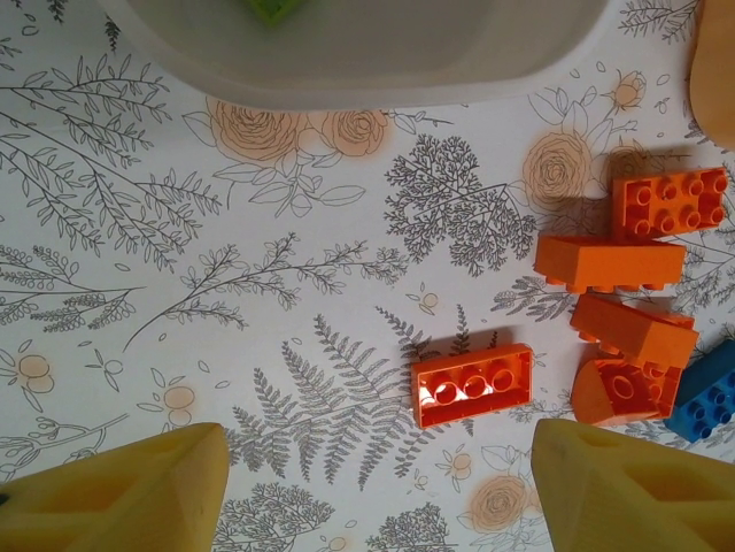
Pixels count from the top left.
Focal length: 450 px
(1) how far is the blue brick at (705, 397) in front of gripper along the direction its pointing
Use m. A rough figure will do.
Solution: 0.14 m
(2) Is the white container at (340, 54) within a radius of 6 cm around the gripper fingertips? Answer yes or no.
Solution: no
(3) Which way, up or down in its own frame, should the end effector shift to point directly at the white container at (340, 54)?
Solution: up
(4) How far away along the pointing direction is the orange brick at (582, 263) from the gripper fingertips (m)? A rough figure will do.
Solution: 0.12 m
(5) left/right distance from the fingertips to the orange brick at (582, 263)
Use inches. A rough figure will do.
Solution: 4 in right
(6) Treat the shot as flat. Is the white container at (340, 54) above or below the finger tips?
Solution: above
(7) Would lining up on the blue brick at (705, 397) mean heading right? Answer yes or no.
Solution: yes
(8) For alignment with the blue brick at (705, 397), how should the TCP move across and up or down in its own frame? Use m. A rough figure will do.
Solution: 0.20 m right and 0.11 m down
